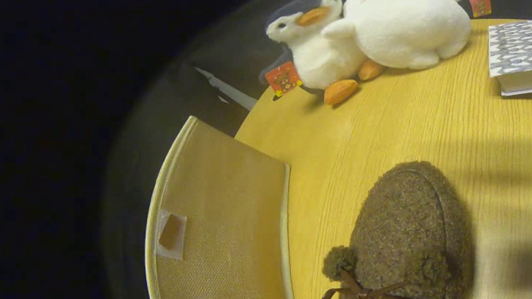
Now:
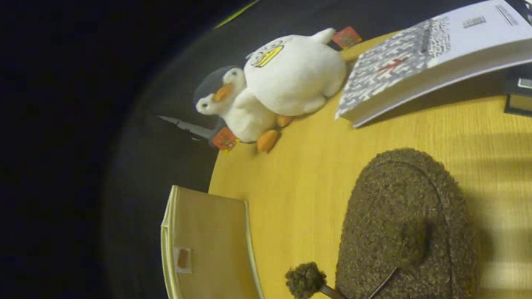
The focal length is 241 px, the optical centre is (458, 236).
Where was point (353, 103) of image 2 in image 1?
[527, 66]
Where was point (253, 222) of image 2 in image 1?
[295, 197]
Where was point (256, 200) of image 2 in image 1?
[303, 167]
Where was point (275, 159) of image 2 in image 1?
[346, 118]
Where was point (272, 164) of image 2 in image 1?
[342, 123]
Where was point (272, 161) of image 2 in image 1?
[342, 120]
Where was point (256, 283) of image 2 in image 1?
[287, 287]
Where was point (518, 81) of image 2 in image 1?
out of view
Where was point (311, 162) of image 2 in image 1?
[421, 126]
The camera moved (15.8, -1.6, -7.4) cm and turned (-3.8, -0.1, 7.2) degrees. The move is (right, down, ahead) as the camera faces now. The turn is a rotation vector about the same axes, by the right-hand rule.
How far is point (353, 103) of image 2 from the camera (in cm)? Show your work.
Match in image 1: (527, 66)
Lens distortion: too large to triangulate
Estimated depth ≈ 21.3 cm
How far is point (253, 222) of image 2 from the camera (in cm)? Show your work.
Match in image 1: (295, 197)
Lens distortion: too large to triangulate
Estimated depth ≈ 31.2 cm
